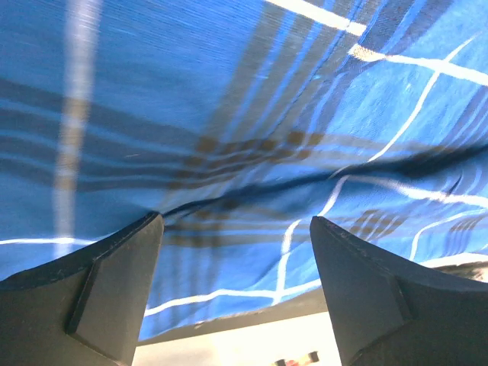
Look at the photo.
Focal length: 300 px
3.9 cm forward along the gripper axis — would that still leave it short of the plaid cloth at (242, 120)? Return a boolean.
False
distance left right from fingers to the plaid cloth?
0.3 cm right
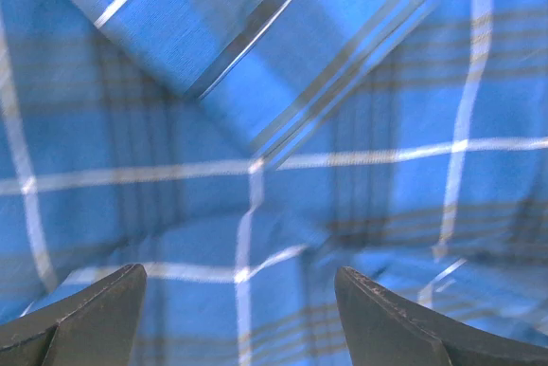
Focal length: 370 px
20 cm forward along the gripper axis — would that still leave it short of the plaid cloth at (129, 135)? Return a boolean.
False
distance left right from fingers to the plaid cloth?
6.0 cm left
